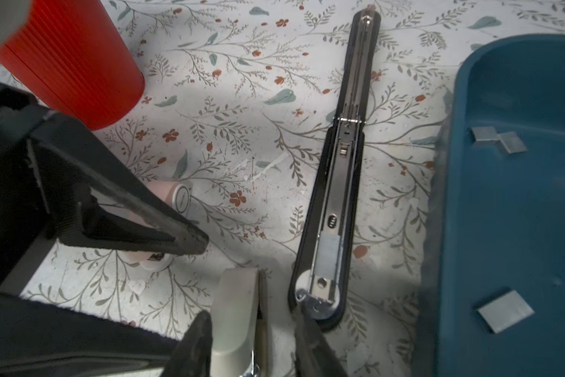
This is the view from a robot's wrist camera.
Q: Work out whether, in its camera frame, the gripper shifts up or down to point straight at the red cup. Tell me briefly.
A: Nudge it up.
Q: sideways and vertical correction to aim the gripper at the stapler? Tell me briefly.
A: Jog 6.2 centimetres to the right and 0.8 centimetres up.
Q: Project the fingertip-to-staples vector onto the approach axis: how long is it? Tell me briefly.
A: I'd say 3.3 centimetres.
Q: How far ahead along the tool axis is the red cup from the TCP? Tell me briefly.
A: 19.3 centimetres from the fingertips.
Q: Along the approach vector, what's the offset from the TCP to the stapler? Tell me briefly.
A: About 9.7 centimetres.
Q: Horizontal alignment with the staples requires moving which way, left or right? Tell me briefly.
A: Going by the photo, right.
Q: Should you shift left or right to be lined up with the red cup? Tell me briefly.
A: Left, judging by the image.
